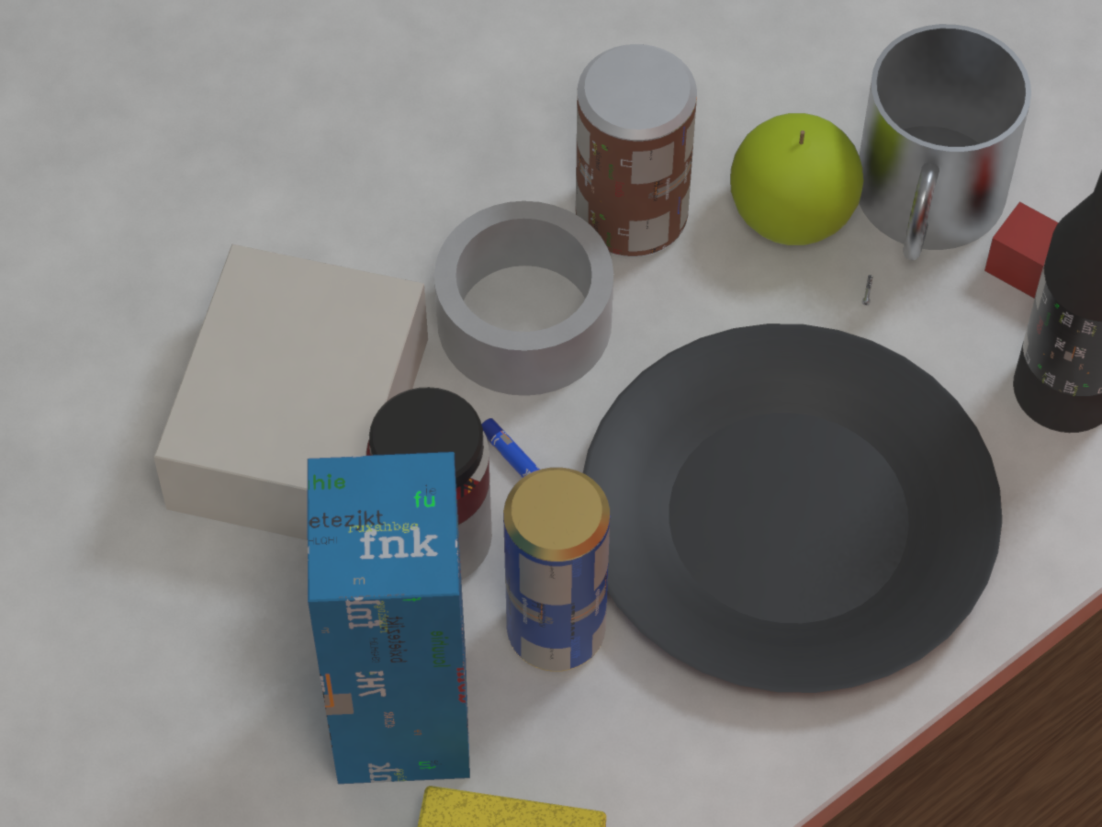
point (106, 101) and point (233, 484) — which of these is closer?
point (233, 484)

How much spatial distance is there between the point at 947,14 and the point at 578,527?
507 millimetres

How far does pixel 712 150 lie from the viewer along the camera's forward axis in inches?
65.22

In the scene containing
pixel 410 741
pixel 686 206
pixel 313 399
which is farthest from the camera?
pixel 686 206

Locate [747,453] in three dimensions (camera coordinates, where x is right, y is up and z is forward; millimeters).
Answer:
(109, -22, 1545)

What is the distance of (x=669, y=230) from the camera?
5.256 ft

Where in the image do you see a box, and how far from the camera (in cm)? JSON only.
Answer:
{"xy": [285, 384], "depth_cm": 150.3}

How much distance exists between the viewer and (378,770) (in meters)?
1.44

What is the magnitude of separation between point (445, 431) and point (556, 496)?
7.7 cm

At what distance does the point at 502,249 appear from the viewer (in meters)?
1.60

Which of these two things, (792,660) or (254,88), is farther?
(254,88)

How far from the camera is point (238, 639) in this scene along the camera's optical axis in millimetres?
1491

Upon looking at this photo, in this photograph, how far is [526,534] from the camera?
1.37 m

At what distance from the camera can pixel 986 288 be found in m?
1.61

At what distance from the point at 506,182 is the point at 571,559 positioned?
34.7 cm

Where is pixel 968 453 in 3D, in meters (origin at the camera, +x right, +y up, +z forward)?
(0.229, -0.022, 1.529)

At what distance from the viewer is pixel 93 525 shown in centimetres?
152.7

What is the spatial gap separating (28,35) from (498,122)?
29.5cm
